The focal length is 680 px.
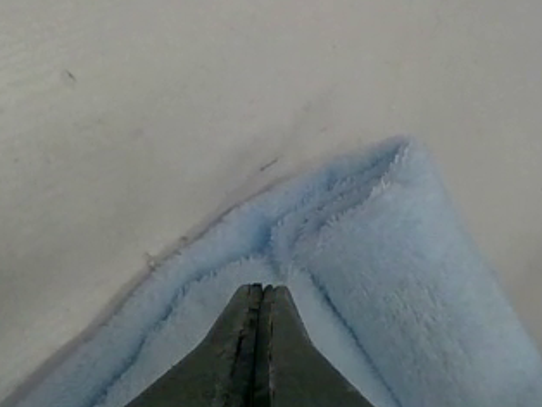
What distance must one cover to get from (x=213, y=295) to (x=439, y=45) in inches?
7.14

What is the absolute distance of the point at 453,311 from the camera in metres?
0.24

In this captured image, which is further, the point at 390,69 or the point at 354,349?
the point at 390,69

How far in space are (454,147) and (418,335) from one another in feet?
0.40

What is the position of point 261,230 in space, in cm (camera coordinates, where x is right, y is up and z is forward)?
(-0.3, -1.0, 25.1)

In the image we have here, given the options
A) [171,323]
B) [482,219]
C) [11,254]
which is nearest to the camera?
[11,254]

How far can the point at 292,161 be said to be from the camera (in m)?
0.27

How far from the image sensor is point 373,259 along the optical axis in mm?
244

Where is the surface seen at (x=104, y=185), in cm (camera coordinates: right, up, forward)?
(-5.3, 0.6, 21.8)

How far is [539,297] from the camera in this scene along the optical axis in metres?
0.36

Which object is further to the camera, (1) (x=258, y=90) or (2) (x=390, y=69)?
(2) (x=390, y=69)

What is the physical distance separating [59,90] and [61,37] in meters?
0.02

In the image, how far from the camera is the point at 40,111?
208mm

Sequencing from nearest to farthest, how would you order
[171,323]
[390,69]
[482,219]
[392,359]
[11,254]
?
1. [11,254]
2. [171,323]
3. [392,359]
4. [390,69]
5. [482,219]

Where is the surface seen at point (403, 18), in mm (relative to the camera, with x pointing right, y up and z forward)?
(64, 89, 318)

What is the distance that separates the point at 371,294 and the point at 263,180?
0.06 meters

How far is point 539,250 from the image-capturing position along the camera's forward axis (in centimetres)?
36.9

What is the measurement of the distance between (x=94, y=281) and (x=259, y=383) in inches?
5.19

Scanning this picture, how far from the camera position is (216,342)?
0.11 metres

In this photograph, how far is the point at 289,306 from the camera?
0.13m

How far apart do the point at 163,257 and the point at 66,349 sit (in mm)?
42

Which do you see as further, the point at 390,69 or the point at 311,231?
the point at 390,69

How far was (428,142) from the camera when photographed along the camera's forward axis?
0.32 meters
